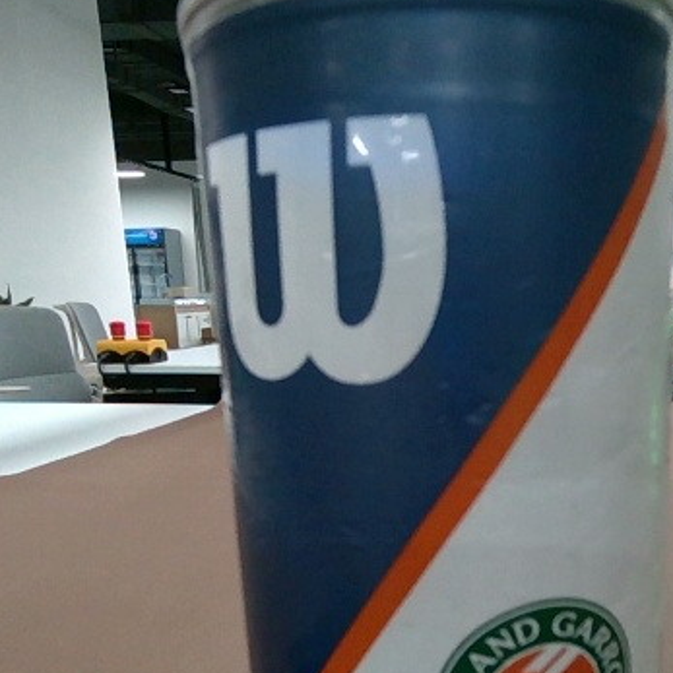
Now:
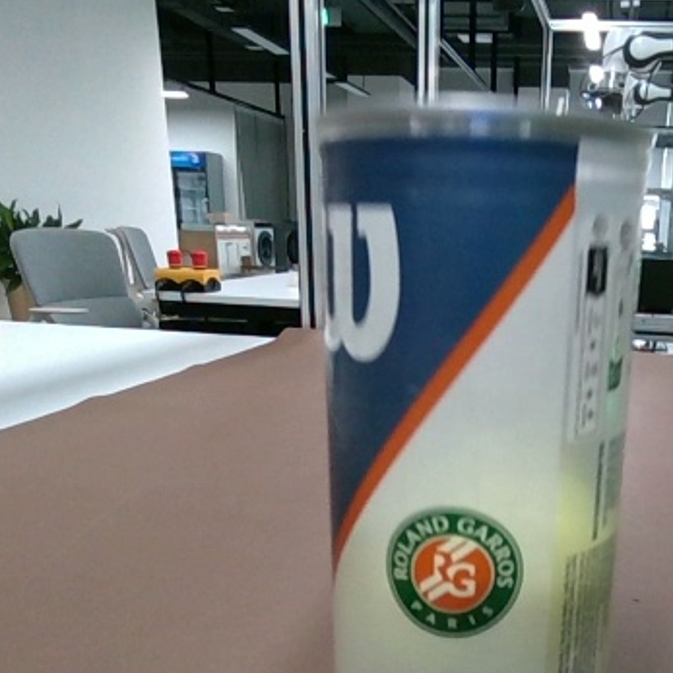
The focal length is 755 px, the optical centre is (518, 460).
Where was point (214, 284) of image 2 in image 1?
[160, 354]
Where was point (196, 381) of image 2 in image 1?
[119, 454]
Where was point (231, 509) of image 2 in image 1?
[128, 599]
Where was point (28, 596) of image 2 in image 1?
out of view
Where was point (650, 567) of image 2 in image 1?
hidden
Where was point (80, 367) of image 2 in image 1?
out of view
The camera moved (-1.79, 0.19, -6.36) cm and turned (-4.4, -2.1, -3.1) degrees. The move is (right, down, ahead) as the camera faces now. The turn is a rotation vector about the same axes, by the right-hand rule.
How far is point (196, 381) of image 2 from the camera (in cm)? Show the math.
Same point in image 1: (119, 454)
Lens distortion: small
Without the rotation = (119, 454) rotated by (4.4, 2.1, 3.1) degrees = (154, 376)
Shift in x = 154 - 196 = -42 px
Pixels from centre = 154 - 518 = -364 px
Depth = (focal length * move right - pixels from centre * move ahead) / shift = (755 * (-1.79) - (-364) * (-6.36)) / (-42) = (-1351.45 - 2315.04) / (-42) = -3666.49 / (-42) = 87.3 cm
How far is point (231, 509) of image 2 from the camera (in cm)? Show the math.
Same point in image 1: (128, 599)
Lens distortion: small
Without the rotation = (128, 599) rotated by (4.4, 2.1, 3.1) degrees = (161, 518)
Shift in x = 161 - 231 = -70 px
Pixels from centre = 161 - 518 = -357 px
Depth = (focal length * move right - pixels from centre * move ahead) / shift = (755 * (-1.79) - (-357) * (-6.36)) / (-70) = (-1351.45 - 2270.52) / (-70) = -3621.97 / (-70) = 51.7 cm
